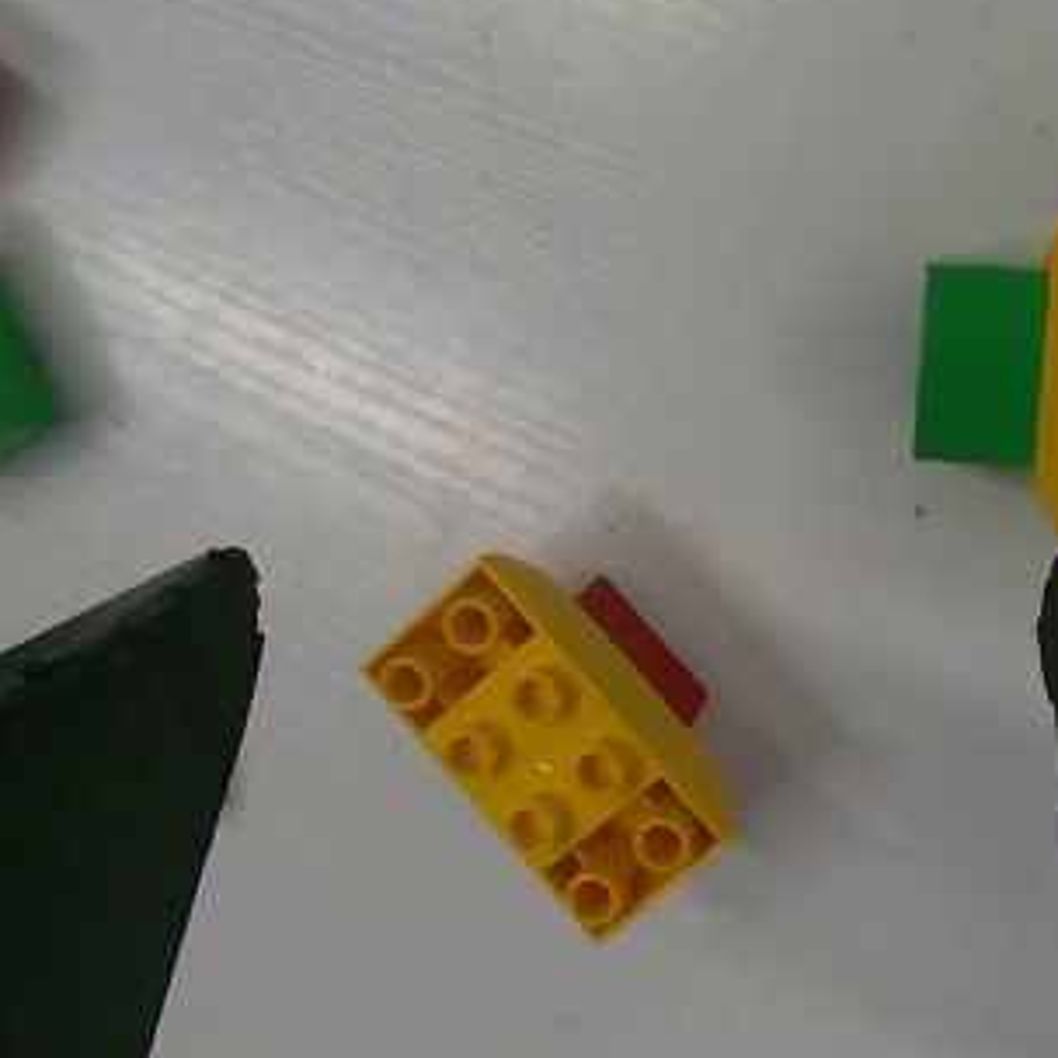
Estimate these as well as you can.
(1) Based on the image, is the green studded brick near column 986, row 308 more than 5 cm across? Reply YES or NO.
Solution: NO
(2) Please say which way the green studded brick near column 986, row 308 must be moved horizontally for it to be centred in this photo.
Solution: Left
